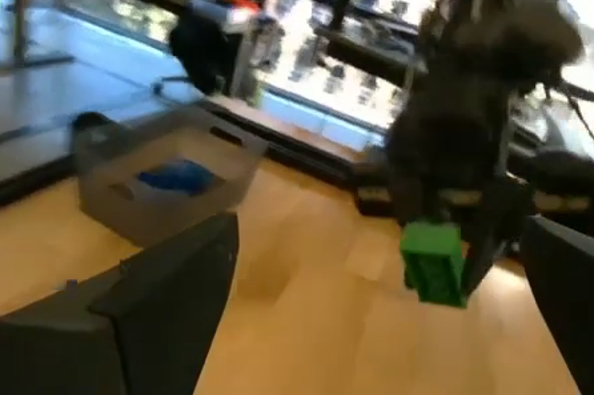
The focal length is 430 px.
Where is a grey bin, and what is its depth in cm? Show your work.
Location: (121, 149)
Opposite edges: (81, 197), (262, 154)
Span in pixels = √((262 − 81)² + (197 − 154)²) = 186 px
Real span ≈ 21.9 cm
Depth = focal length × real span / span in pixels = 430 × 21.9 / 186 = 50.6 cm
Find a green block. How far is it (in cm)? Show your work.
Location: (432, 252)
Opposite edges: (428, 224), (435, 302)
Span in pixels = √((435 − 428)² + (302 − 224)²) = 78 px
Real span ≈ 5.3 cm
Depth = focal length × real span / span in pixels = 430 × 5.3 / 78 = 29.2 cm
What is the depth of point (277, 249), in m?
0.535
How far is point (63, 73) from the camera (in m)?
2.877
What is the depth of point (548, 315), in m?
0.094
